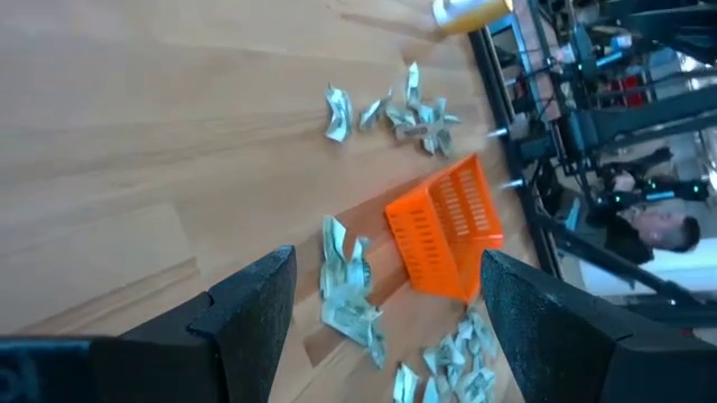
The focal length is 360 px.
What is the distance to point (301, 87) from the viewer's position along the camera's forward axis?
298 mm

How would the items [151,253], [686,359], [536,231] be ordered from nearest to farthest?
1. [686,359]
2. [151,253]
3. [536,231]

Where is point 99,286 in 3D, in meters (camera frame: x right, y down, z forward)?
(-0.119, 0.037, 0.163)

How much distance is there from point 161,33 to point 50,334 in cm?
16.9

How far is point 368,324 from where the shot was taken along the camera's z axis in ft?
0.95

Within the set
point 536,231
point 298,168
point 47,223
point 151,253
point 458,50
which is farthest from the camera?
point 536,231

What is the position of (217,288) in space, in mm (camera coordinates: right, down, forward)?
(-31, 18, 77)

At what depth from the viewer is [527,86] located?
63.77 inches

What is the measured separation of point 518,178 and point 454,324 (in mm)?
425

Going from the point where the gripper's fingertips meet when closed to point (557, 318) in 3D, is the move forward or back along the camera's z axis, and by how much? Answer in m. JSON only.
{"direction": "back", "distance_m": 0.037}

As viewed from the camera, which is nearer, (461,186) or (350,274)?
(350,274)

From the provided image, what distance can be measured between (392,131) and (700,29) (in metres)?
0.29

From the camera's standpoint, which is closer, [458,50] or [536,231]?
[458,50]

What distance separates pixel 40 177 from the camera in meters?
0.16

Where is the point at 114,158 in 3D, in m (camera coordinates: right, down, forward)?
(-0.123, -0.023, 0.180)

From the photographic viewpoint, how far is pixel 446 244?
1.010 feet

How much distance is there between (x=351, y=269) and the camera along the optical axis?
0.924 ft

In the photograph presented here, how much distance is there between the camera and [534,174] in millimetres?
733

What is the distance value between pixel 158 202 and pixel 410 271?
0.766 ft

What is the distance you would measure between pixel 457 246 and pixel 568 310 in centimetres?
37.5

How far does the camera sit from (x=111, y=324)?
16.4 centimetres

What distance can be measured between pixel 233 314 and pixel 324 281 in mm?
204

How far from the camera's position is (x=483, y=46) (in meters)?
0.72

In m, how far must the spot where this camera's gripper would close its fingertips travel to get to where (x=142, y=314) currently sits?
0.14

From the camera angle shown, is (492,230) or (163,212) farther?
(492,230)

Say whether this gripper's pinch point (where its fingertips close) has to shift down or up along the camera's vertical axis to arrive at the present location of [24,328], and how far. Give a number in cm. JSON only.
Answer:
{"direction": "down", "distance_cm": 3.0}

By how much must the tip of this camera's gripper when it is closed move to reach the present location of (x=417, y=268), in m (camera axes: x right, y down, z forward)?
(0.043, 0.041, 0.234)
